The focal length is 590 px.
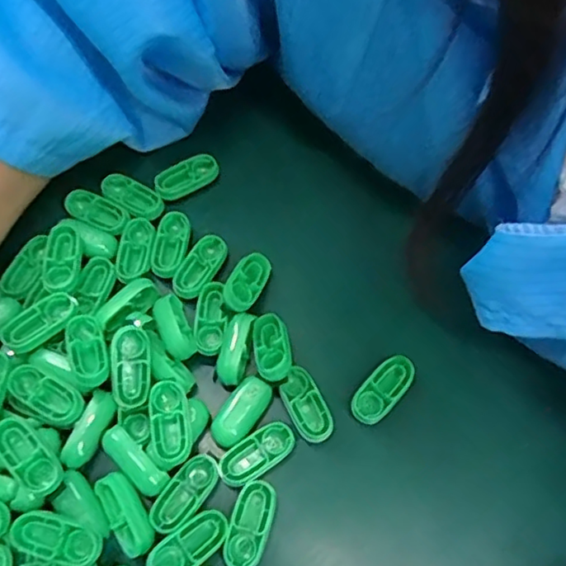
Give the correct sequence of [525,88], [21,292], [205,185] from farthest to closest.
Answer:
[205,185] → [21,292] → [525,88]

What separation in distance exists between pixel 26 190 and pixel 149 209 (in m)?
0.06

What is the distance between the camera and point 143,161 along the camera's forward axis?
1.051 ft

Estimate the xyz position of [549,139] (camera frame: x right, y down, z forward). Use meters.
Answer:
(0.097, -0.052, 0.215)

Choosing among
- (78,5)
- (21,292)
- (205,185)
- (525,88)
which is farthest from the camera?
(205,185)

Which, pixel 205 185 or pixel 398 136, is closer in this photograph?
pixel 398 136

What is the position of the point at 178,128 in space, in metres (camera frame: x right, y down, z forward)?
(-0.056, -0.083, 0.317)

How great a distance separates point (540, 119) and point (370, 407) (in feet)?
0.44

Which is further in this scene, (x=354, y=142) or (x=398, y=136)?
(x=354, y=142)

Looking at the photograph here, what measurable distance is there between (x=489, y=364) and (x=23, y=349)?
0.684ft

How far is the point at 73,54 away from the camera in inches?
10.90

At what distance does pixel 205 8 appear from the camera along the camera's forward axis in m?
0.26

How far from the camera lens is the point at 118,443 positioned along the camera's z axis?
250 millimetres

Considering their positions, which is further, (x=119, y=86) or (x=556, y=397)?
(x=119, y=86)

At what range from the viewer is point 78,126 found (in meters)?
0.28

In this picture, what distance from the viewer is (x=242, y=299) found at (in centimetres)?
27.1

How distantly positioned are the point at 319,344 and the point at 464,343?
69mm

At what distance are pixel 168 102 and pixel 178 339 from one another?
122 millimetres

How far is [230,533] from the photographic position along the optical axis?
235 millimetres

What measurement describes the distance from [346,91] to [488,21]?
84 mm

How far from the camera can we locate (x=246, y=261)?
0.935 ft

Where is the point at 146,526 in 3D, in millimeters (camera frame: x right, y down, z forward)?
(-54, 96, 234)

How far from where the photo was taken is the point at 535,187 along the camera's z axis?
0.757ft
